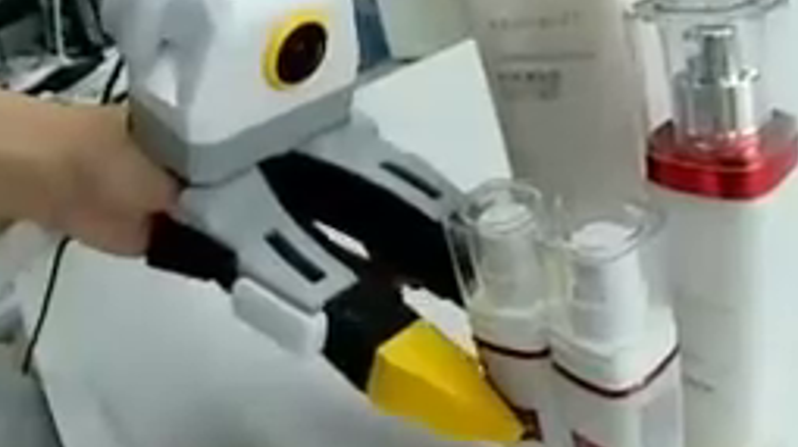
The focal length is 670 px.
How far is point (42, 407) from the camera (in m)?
0.377
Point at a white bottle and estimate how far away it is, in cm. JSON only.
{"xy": [614, 336], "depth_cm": 15.8}
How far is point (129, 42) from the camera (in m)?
0.186
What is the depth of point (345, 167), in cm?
23.7
